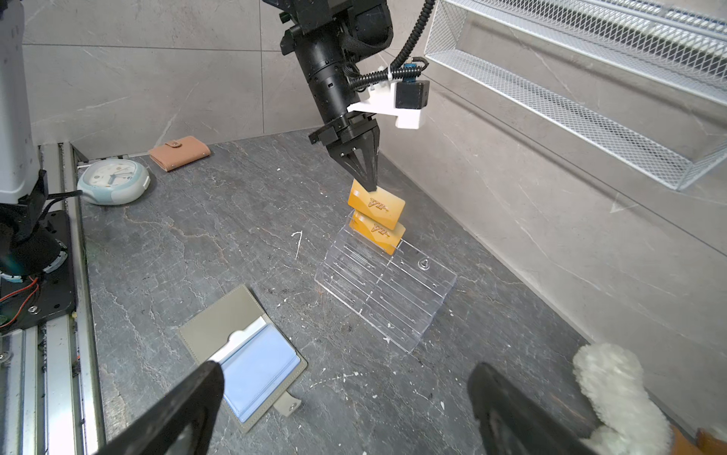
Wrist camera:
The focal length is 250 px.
how far do the fingers have to go forward to get to the grey card holder at pixel (205, 332)
Answer: 0.197 meters
You're trying to reach the grey card holder at pixel (205, 332). Move left or right?
Answer: left
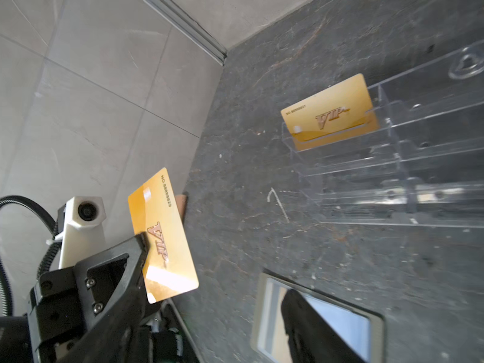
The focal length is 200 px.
how far do the fingers have to go forward to get to the gold credit card at pixel (169, 273)
Answer: 0.042 meters
You're trying to reach the gold credit card at pixel (169, 273). Move left or right?
Answer: left
